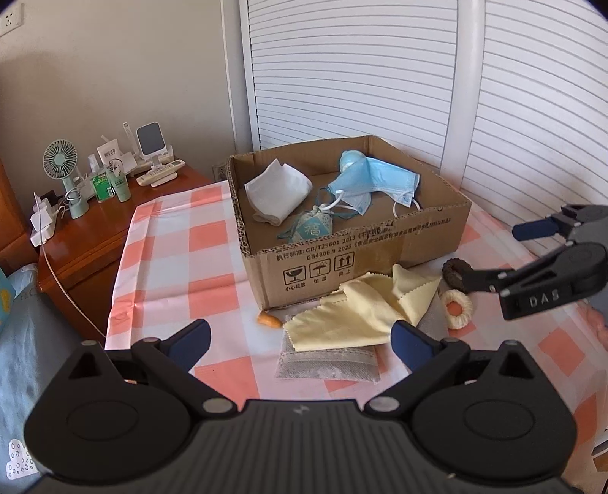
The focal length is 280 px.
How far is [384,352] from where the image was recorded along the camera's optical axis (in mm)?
238

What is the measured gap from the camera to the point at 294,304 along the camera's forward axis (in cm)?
28.4

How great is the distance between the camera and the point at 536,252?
40.2 cm

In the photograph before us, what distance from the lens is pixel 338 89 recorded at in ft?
2.084

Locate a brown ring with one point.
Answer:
(452,269)

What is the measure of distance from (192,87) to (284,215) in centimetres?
78.0

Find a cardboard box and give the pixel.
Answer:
(380,254)

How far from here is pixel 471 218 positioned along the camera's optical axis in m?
0.380

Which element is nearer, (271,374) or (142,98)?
(271,374)

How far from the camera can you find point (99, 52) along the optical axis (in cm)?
51.4

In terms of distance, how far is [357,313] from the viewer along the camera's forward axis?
25.2 centimetres

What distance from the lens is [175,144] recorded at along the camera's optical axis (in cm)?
88.4

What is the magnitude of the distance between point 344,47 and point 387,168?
0.419 m

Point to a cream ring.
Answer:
[458,308]

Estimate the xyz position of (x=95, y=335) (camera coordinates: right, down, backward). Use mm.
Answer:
(-496, 193, -531)

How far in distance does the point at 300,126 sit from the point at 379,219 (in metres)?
0.588

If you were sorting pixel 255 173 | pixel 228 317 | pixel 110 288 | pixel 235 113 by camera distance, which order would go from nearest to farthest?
1. pixel 228 317
2. pixel 255 173
3. pixel 110 288
4. pixel 235 113

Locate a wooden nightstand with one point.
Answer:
(99,227)

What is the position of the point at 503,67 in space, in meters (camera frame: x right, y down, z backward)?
(0.333, -0.308, -0.295)

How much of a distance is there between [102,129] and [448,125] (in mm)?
944

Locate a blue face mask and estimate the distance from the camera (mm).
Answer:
[374,184], 402 mm

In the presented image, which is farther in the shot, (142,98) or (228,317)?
(142,98)

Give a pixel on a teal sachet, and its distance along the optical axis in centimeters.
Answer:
(312, 227), 31.8 centimeters
